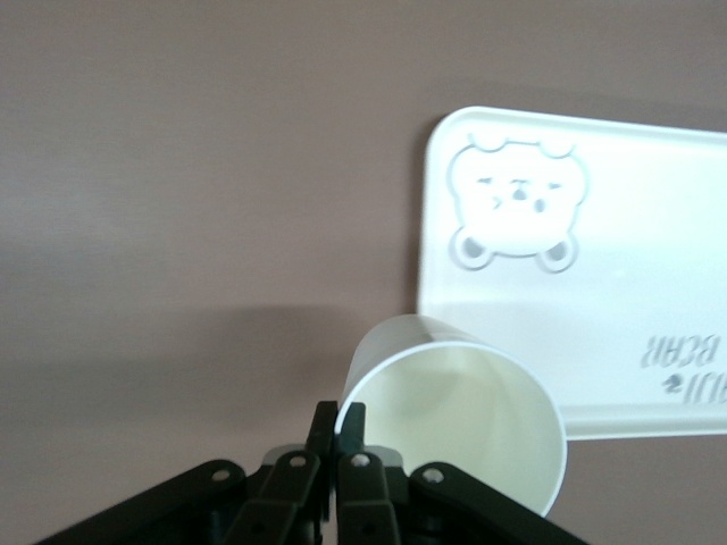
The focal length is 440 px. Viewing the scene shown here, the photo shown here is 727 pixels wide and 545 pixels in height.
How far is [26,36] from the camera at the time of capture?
9.46 inches

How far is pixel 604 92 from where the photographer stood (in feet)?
0.992

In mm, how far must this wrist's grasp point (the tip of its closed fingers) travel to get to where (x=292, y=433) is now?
132

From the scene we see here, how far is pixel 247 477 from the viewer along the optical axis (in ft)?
0.381

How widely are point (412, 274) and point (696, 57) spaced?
10.19 inches

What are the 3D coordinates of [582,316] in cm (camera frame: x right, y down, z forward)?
(15.2, 2.7, 31.0)

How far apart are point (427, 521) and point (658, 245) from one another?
297 millimetres

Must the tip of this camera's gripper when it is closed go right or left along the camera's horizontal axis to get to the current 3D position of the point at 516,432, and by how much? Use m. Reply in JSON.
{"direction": "right", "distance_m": 0.071}

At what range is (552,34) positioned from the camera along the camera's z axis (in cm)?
29.3

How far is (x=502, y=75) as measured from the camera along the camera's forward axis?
0.289 metres

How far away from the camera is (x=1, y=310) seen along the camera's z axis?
0.817ft

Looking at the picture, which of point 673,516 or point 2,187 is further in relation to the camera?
point 673,516

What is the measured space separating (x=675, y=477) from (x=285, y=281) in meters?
0.336

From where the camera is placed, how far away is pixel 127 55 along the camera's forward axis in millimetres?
250

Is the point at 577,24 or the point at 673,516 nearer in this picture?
the point at 577,24

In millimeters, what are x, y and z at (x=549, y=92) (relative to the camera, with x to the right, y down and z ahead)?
(123, -125, 295)

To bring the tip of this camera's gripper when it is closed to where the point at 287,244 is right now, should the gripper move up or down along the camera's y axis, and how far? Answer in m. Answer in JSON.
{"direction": "up", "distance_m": 0.083}

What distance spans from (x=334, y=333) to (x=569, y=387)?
17.5 cm

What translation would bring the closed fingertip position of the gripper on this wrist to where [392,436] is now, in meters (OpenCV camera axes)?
(0.023, 0.019, 0.059)

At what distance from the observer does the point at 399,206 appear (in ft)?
0.932

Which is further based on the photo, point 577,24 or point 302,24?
point 577,24

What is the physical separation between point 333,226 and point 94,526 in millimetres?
207

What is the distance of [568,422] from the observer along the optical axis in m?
0.317

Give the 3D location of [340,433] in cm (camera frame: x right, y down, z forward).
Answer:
(-0.9, 4.9, 13.9)

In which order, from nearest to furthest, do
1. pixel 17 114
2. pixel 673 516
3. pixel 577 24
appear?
pixel 17 114
pixel 577 24
pixel 673 516

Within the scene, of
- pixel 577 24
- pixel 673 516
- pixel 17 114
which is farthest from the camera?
pixel 673 516

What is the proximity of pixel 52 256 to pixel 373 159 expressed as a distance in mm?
197
